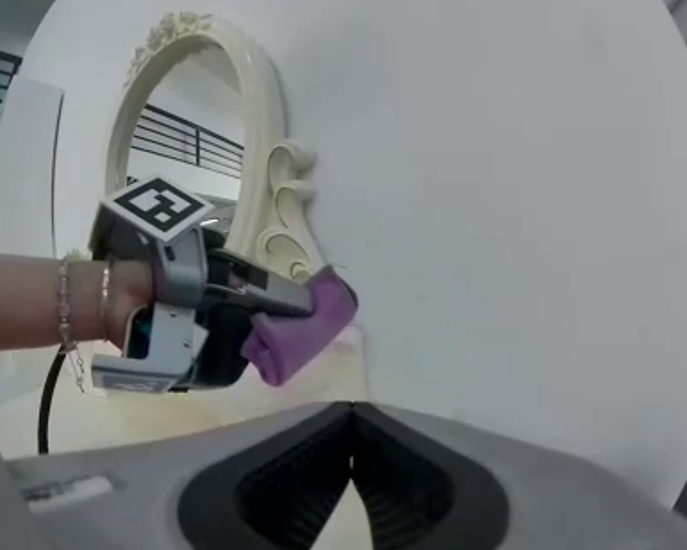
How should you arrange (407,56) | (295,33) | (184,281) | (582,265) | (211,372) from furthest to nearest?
(295,33), (407,56), (582,265), (211,372), (184,281)

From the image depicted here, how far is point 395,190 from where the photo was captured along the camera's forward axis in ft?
1.225

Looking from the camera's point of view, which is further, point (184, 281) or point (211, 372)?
point (211, 372)

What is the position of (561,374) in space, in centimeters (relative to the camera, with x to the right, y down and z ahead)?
(31.8, 14.8, 31.7)

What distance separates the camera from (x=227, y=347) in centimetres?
20.1

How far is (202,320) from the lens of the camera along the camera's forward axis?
18.3 centimetres

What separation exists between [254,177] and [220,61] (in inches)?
12.84

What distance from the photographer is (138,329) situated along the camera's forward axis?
0.151 meters

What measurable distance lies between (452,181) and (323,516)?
37.8 centimetres

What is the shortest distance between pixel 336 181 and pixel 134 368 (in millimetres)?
353

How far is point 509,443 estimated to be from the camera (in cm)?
6.5

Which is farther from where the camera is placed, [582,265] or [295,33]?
[295,33]

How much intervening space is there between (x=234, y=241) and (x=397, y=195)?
0.857ft

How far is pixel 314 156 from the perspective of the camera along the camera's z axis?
1.331 ft

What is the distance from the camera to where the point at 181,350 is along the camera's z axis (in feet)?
0.506

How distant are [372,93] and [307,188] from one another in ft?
0.584

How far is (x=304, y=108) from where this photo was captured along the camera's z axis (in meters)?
0.400

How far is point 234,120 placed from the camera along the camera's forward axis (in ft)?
1.474

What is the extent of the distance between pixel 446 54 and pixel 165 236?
1.426 feet

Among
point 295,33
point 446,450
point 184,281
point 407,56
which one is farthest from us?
point 295,33

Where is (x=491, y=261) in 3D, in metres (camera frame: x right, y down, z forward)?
(0.203, -0.018, 0.339)

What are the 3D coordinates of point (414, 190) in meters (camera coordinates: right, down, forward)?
(0.101, -0.121, 0.364)

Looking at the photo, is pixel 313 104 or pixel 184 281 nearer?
pixel 184 281
